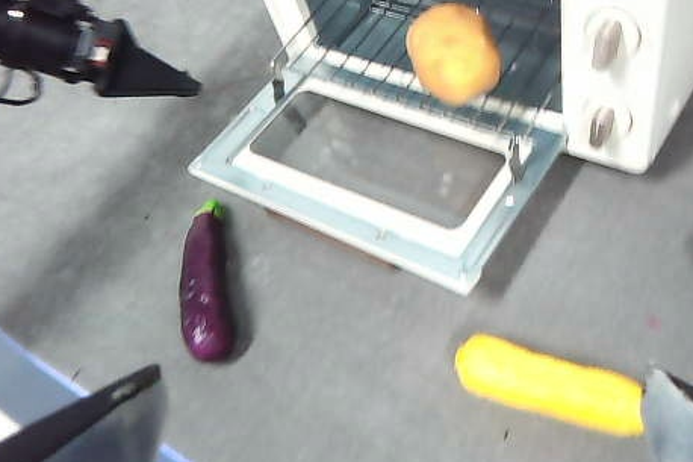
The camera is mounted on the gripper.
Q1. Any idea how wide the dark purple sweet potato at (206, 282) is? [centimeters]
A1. 3.8 cm.

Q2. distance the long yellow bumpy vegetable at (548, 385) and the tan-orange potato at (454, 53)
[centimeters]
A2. 23.8 cm.

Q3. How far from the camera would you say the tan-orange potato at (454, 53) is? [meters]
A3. 0.484 m.

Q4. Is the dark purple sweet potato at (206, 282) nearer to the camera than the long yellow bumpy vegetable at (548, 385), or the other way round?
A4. The long yellow bumpy vegetable.

